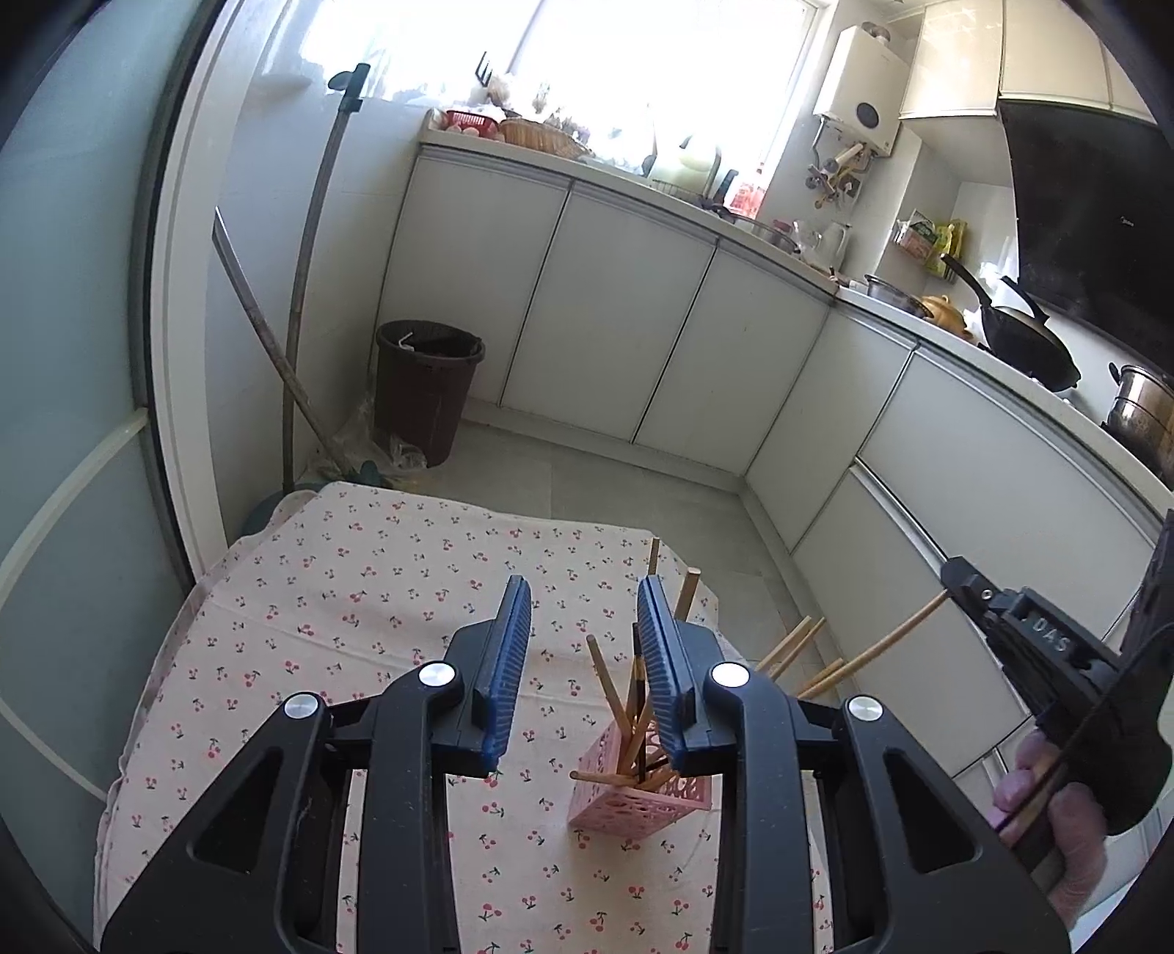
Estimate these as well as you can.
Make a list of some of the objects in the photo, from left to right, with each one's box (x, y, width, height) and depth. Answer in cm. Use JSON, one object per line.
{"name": "brown trash can", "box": [373, 320, 112, 147], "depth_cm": 88.7}
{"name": "wicker basket", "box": [500, 118, 91, 42], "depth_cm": 94.2}
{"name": "pink plastic basket", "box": [568, 721, 143, 120], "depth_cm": 26.4}
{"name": "metal bowl", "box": [865, 274, 69, 50], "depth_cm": 100.1}

